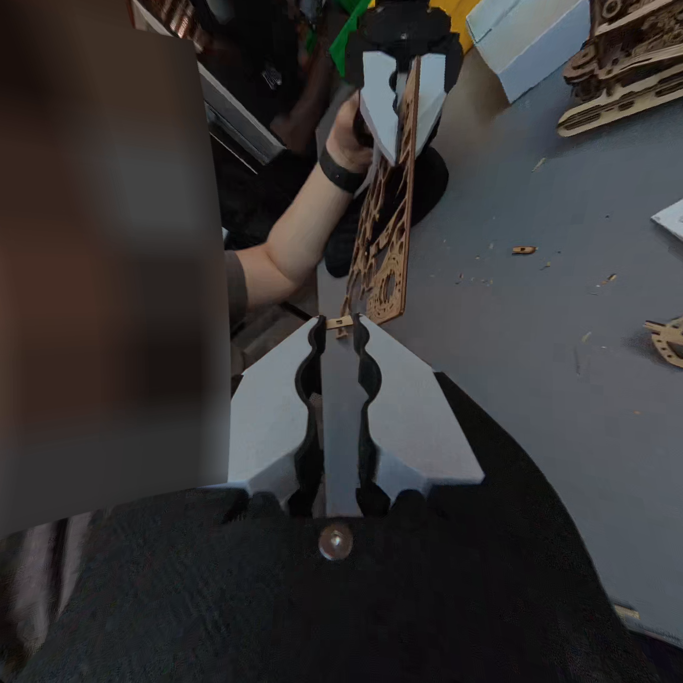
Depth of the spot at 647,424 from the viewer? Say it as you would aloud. thirteen centimetres
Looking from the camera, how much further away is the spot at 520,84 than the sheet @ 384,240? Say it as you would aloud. six centimetres
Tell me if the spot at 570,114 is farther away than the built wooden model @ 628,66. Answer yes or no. yes
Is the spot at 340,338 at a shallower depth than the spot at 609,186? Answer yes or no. no
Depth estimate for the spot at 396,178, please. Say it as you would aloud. twenty-four centimetres
